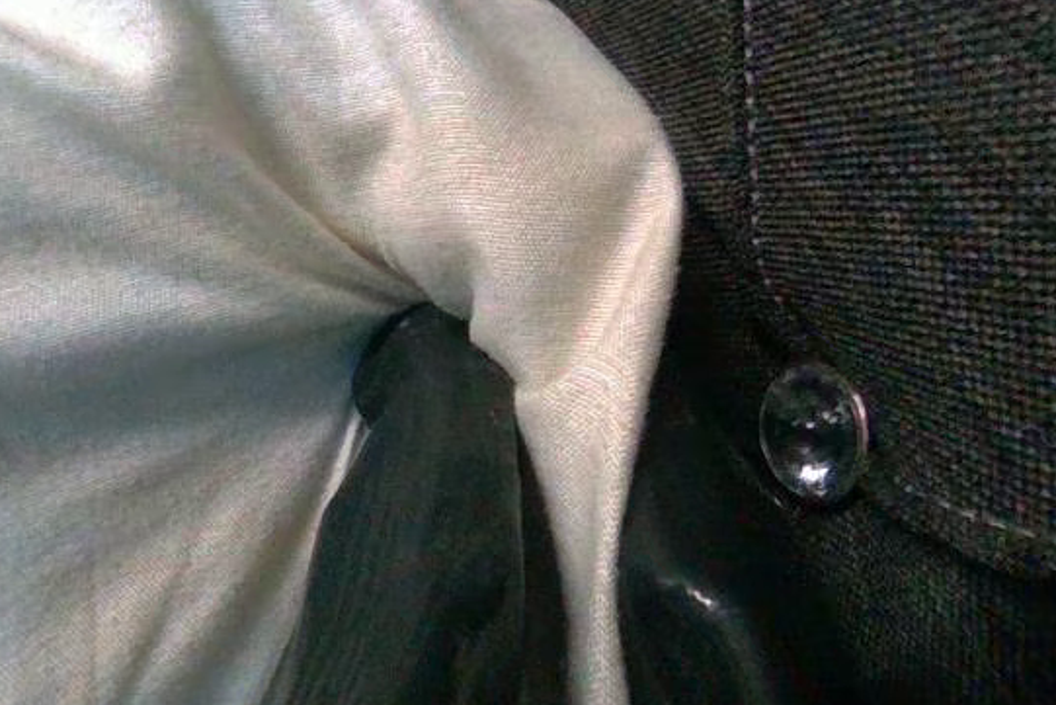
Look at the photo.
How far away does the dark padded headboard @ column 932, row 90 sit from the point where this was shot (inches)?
Around 2.4 in.
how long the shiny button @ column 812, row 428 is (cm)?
It's about 1.4 cm long.
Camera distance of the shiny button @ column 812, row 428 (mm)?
The shiny button @ column 812, row 428 sits about 76 mm away.
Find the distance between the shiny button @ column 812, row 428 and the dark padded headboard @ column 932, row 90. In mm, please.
approx 32 mm
